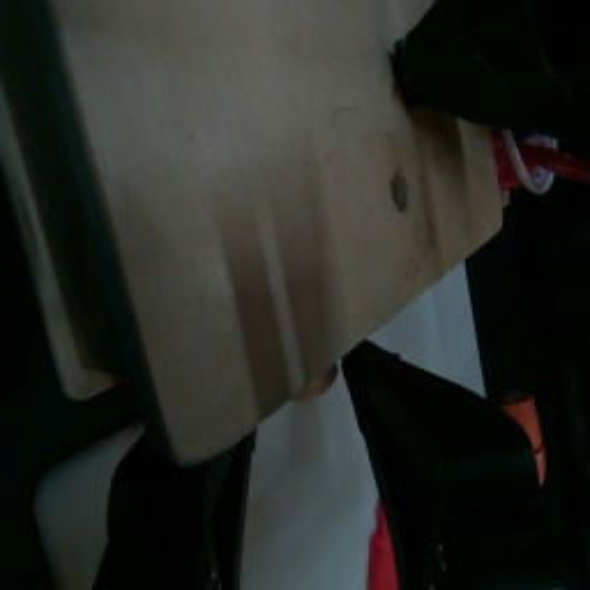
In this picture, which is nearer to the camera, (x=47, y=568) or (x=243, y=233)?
(x=243, y=233)

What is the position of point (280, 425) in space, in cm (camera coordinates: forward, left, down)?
(18.8, 0.9, 4.9)

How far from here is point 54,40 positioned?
5.2cm

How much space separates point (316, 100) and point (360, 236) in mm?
26

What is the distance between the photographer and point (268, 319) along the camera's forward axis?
0.238 ft

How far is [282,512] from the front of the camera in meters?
0.184

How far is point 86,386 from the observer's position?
136 mm

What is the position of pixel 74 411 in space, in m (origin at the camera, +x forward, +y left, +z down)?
(0.133, 0.083, 0.031)

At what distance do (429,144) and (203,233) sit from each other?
0.257ft

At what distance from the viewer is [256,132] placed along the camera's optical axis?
72 millimetres

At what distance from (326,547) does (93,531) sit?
0.122 metres

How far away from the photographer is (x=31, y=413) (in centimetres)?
12.4

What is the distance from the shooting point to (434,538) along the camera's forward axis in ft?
0.259

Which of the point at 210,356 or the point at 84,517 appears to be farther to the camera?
the point at 84,517

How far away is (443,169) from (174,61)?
0.087 metres

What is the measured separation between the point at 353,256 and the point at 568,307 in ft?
1.604

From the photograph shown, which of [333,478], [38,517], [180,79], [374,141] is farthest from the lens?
[333,478]

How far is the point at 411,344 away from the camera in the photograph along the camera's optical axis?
0.270m

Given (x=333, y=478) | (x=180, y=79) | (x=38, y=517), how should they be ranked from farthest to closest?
(x=333, y=478) > (x=38, y=517) > (x=180, y=79)

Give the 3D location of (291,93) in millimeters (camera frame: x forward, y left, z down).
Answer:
(78, 1, -34)

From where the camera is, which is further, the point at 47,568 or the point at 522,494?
the point at 47,568

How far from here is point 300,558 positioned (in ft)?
0.622

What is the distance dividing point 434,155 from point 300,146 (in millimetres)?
54
